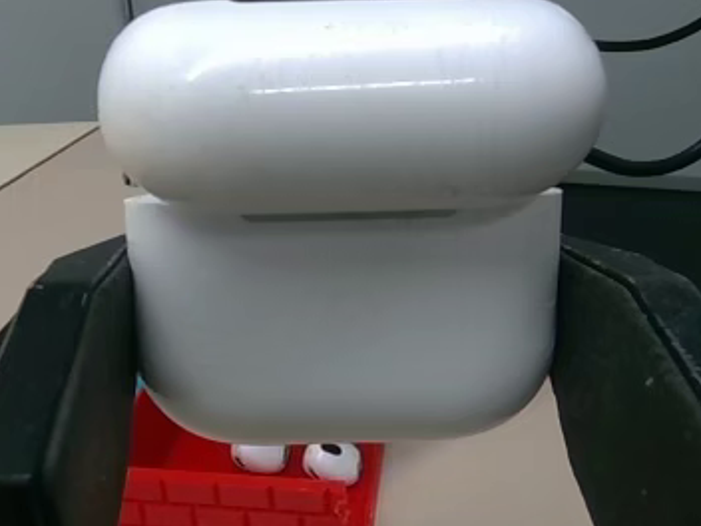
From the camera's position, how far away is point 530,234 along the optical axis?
0.087 metres

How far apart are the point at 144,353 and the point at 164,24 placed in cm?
3.8

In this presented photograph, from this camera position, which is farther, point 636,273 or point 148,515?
point 148,515

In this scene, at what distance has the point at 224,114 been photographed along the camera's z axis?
0.240ft

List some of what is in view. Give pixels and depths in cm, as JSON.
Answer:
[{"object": "case", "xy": [349, 230], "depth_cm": 8.6}]

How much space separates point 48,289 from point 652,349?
0.058m

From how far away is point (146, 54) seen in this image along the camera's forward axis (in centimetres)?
7.3

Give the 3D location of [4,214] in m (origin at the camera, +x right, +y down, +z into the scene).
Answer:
(-0.235, -0.033, 0.508)

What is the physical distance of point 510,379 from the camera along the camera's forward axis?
90 millimetres

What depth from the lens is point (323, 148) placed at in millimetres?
75

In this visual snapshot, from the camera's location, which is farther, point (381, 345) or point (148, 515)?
point (148, 515)

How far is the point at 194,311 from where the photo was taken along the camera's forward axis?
3.41 inches

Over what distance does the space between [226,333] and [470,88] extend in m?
0.037

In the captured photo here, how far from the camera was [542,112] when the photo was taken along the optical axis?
0.075 metres

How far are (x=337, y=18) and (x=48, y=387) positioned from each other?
4.3cm

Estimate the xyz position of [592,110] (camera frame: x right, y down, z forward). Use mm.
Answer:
(23, -15, 77)

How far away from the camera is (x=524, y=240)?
87 mm
